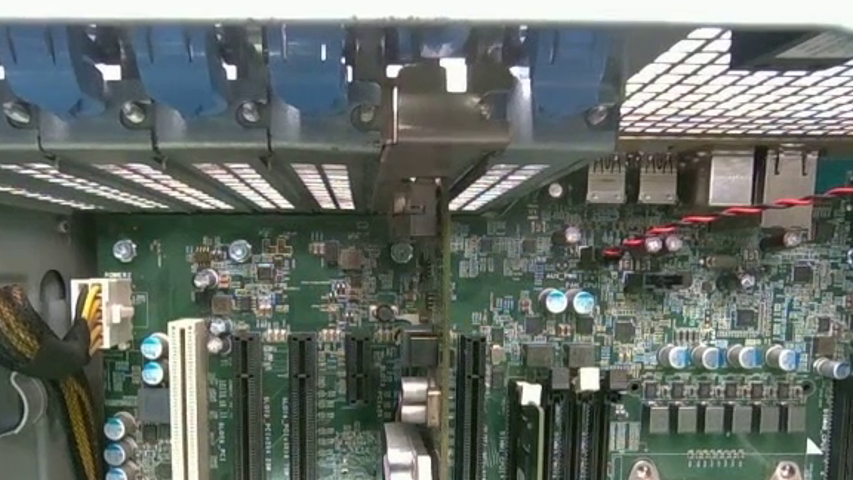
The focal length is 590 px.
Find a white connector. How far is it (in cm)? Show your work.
Pixel: (116, 288)
Edges: (102, 279), (102, 347)
Span in pixels = 347 - 279 = 68 px
Physical span ≈ 2.2 cm
Depth = focal length × physical span / span in pixels = 590 × 2.2 / 68 = 19.1 cm
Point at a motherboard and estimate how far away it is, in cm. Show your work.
Pixel: (644, 372)
Edges: (106, 391), (831, 423)
Span in pixels = √((831 - 106)² + (423 - 391)²) = 726 px
Physical span ≈ 27.4 cm
Depth = focal length × physical span / span in pixels = 590 × 27.4 / 726 = 22.3 cm
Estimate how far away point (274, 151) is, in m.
0.108
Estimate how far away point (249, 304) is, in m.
0.213
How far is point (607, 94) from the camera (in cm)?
10.2
